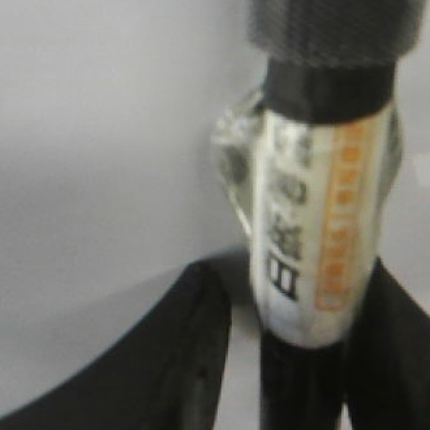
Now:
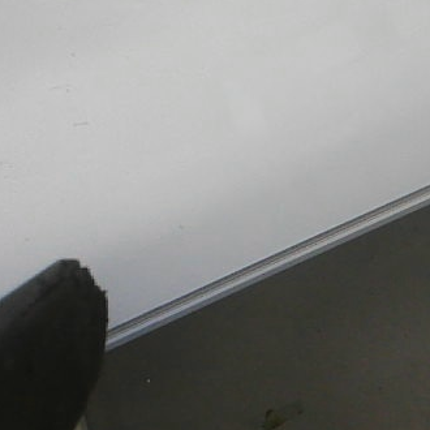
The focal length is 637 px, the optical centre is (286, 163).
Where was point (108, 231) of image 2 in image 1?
out of view
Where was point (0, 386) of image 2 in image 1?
on the gripper
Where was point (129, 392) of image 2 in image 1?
out of view
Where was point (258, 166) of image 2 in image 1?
out of view
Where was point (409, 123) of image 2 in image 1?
out of view
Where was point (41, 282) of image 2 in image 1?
on the gripper
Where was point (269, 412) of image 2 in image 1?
out of view
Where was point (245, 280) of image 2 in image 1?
out of view
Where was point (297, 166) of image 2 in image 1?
out of view
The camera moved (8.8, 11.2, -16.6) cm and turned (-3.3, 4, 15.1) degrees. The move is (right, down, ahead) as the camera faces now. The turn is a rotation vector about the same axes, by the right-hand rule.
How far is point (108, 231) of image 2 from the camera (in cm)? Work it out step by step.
Same point in image 1: out of view, so can't triangulate
Depth by eye ≈ 39.2 cm
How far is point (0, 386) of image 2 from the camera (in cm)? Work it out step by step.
Same point in image 1: it moves with the camera, so can't triangulate
Depth by eye ≈ 8.3 cm
